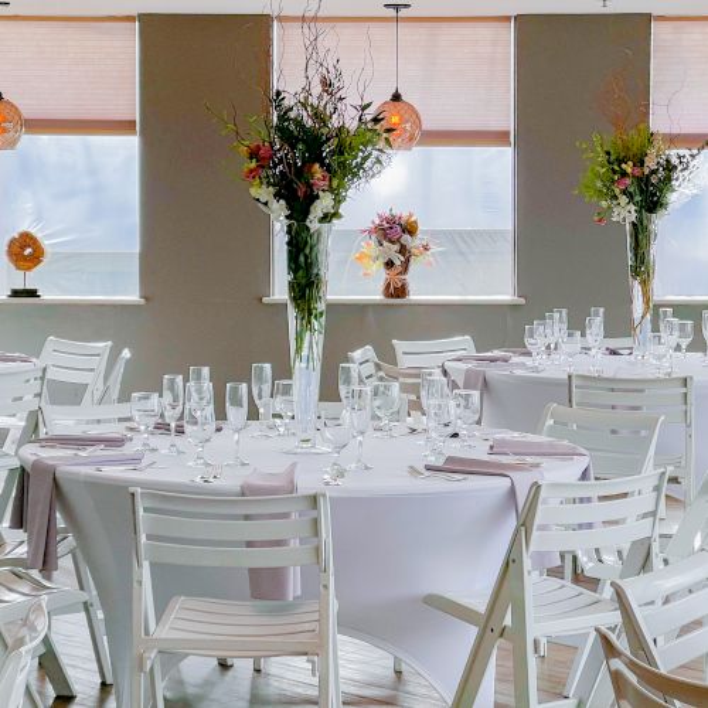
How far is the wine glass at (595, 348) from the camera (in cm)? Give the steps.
Edges: (594, 316), (594, 374)
True size ≈ 28.9 cm
Size in the image = 374 − 316 = 58 px
Focal length ≈ 1360 px
Depth = focal length × true size ÷ size in the image = 1360 × 28.9 ÷ 58 = 677.7 cm
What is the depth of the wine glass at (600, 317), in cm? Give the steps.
Edges: (601, 306), (601, 336)
True size ≈ 15.6 cm
Size in the image = 336 − 306 = 30 px
Depth = focal length × true size ÷ size in the image = 1360 × 15.6 ÷ 30 = 707.2 cm
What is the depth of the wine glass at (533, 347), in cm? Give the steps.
Edges: (528, 325), (539, 370)
True size ≈ 22.6 cm
Size in the image = √((539 − 528)² + (370 − 325)²) = 46 px
Depth = focal length × true size ÷ size in the image = 1360 × 22.6 ÷ 46 = 668.2 cm
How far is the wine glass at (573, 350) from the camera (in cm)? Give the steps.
Edges: (572, 330), (571, 371)
True size ≈ 19.9 cm
Size in the image = √((572 − 571)² + (371 − 330)²) = 41 px
Depth = focal length × true size ÷ size in the image = 1360 × 19.9 ÷ 41 = 660.1 cm
